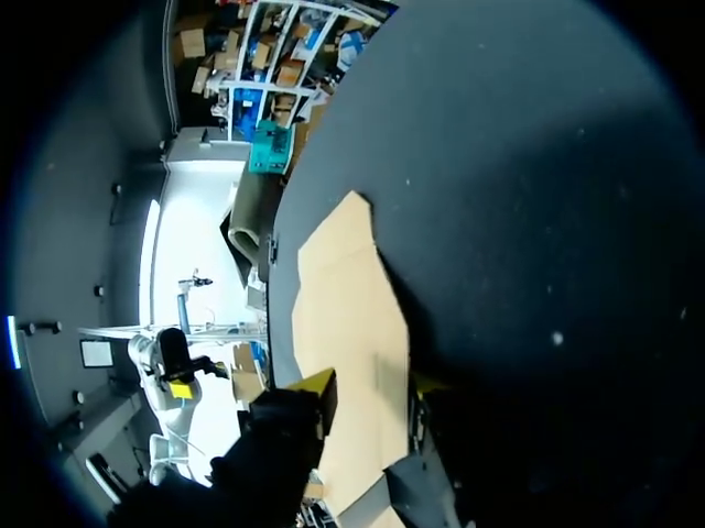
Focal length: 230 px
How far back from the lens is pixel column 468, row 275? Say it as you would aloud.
Seventy-three millimetres
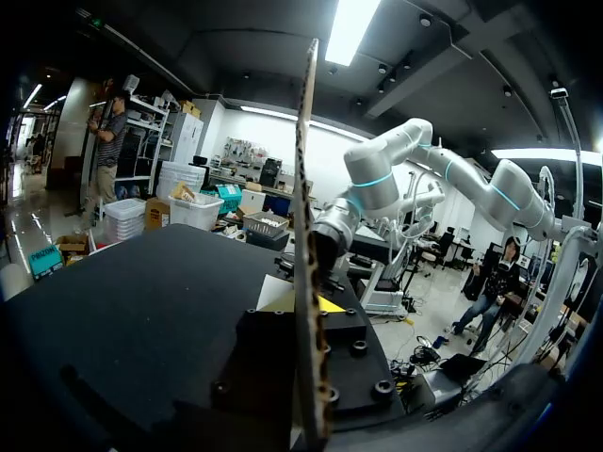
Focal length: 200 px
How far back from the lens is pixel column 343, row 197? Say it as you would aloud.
Four hundred seventy-six millimetres
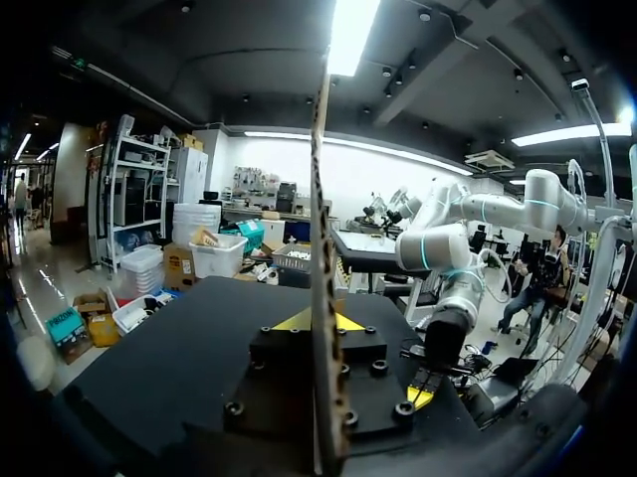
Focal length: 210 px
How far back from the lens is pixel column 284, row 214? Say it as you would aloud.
Four thousand three hundred ninety-three millimetres
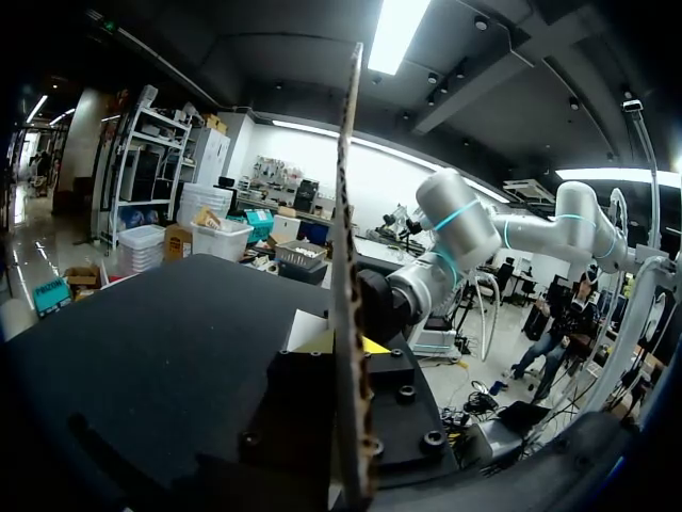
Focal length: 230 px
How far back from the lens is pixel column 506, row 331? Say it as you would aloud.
Two thousand eight hundred sixteen millimetres
